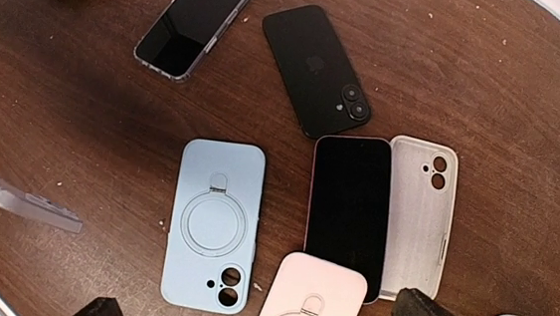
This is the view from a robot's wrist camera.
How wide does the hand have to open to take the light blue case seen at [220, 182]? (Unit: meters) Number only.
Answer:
0.075
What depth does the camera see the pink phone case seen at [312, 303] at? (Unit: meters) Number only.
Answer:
0.247
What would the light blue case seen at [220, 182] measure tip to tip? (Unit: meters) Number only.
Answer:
0.148
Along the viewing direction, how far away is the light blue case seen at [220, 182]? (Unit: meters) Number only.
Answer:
0.293
